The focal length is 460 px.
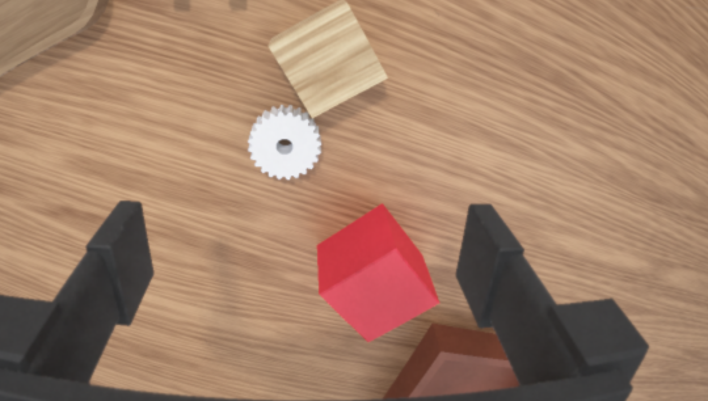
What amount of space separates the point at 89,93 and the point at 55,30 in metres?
0.03

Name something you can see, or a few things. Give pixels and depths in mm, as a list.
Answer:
- block [327,58]: 158 mm
- gear [278,152]: 182 mm

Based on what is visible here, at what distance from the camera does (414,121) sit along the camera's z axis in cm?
19.2

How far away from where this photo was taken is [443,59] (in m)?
0.18

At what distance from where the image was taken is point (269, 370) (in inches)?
10.19

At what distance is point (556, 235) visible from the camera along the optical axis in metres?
0.23

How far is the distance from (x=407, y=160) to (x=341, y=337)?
11.0cm

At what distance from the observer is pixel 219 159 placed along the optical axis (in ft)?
0.63

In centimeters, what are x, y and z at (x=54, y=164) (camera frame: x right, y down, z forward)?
(-14.0, -1.6, 18.4)

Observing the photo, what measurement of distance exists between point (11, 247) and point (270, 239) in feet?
0.49

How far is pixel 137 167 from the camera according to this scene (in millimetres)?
189

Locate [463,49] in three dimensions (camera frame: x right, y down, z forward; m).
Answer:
(0.046, -0.062, 0.179)

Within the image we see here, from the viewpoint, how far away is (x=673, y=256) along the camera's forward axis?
0.25 meters

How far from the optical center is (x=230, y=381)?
0.26 meters

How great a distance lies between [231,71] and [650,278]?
27.9 centimetres
